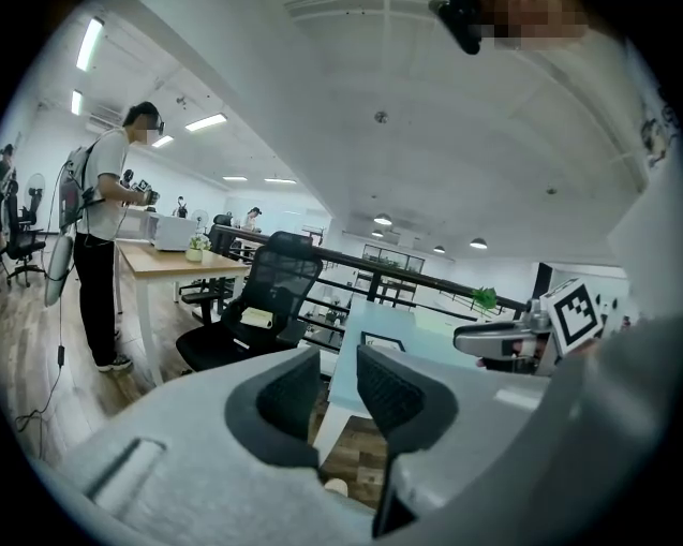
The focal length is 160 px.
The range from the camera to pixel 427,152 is 2.63 m.
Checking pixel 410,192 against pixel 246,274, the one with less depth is pixel 246,274.
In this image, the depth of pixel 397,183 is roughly 3.97 m.
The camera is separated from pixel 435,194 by 3.87 m.
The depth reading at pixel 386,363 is 0.08 m.
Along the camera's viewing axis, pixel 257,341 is 0.72 m out.
